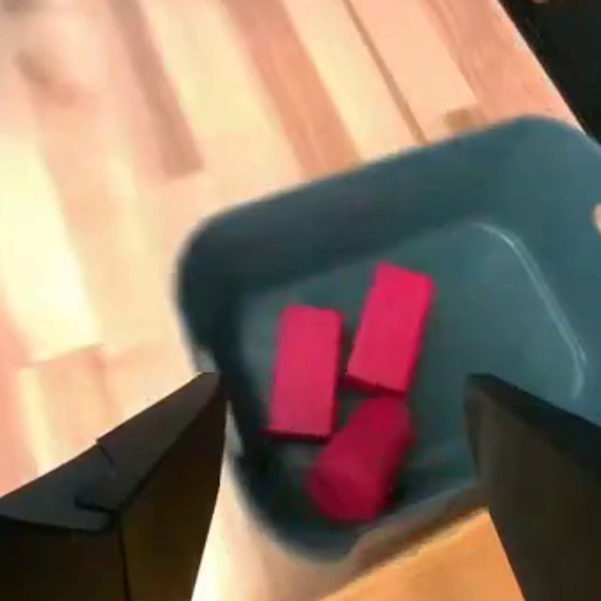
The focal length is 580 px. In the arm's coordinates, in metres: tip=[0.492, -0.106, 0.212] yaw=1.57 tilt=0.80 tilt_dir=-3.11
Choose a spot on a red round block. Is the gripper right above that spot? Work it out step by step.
Red round block: pixel (359, 460)
Spot straight below the gripper: (335, 505)
Gap right in the picture ~ 0.011 m
Gap up in the picture ~ 0.018 m
Picture right, in the arm's axes = (cos(yaw), sin(yaw)) = (cos(1.57), sin(1.57)) = (0.001, 1.000)
Picture up, in the arm's axes = (-sin(yaw), cos(yaw)) = (-1.000, 0.001)
Move = gap right * picture right + gap up * picture up = 0.011 * (0.001, 1.000) + 0.018 * (-1.000, 0.001) = (-0.018, 0.011) m
Goal = tip + move = (0.492, -0.106) + (-0.018, 0.011) = (0.474, -0.095) m
Distance to move = sqrt((-0.018)**2 + 0.011**2) = 0.021 m
Lined up (within 0.02 m)? 0.021 >= 0.02, so no
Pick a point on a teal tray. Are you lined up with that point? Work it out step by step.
Teal tray: pixel (470, 211)
Spot straight below the gripper: (335, 505)
Gap right in the picture ~ 0.084 m
Gap up in the picture ~ 0.160 m
Picture right, in the arm's axes = (cos(yaw), sin(yaw)) = (cos(1.57), sin(1.57)) = (0.001, 1.000)
Picture up, in the arm's axes = (-sin(yaw), cos(yaw)) = (-1.000, 0.001)
Move = gap right * picture right + gap up * picture up = 0.084 * (0.001, 1.000) + 0.160 * (-1.000, 0.001) = (-0.160, 0.084) m
Goal = tip + move = (0.492, -0.106) + (-0.160, 0.084) = (0.332, -0.022) m
Distance to move = sqrt((-0.160)**2 + 0.084**2) = 0.181 m
Lined up (within 0.02 m)? 0.181 >= 0.02, so no
